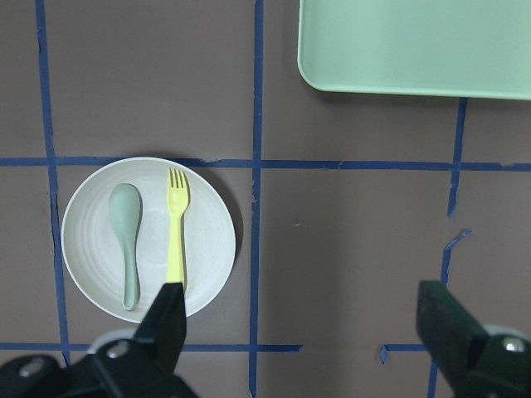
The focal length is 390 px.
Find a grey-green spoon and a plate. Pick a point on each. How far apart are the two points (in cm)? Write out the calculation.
Grey-green spoon: at (124, 202), depth ≈ 45.5 cm
Plate: at (91, 248), depth ≈ 46.6 cm
Offset in the image plane ≈ 7.1 cm
Depth offset = 46.6 − 45.5 = 1.1 cm
Distance = √(offset in the image plane² + depth offset²) = √(7.1² + 1.1²) = 7.2 cm
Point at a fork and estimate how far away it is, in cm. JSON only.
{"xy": [177, 182], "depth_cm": 45.4}
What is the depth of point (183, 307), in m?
0.144
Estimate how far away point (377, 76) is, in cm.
44.6
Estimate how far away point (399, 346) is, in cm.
50.7
